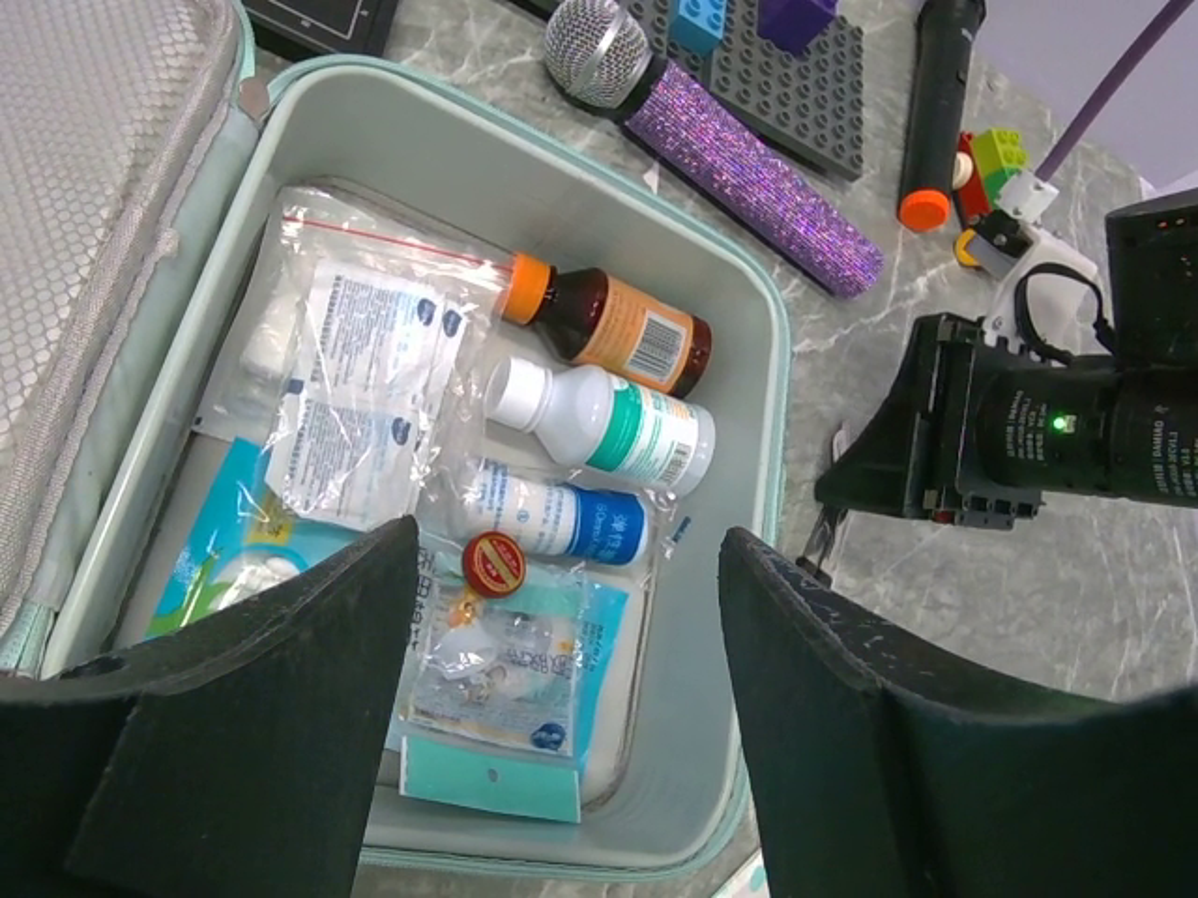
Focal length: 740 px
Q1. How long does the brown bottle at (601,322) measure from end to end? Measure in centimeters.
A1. 9.8 cm

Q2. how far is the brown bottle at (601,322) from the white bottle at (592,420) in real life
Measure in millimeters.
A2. 45 mm

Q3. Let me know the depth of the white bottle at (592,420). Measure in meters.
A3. 0.308 m

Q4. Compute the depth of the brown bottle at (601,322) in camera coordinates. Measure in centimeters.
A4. 32.2 cm

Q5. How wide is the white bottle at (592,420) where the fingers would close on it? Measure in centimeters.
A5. 3.9 cm

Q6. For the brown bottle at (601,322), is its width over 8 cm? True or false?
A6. False

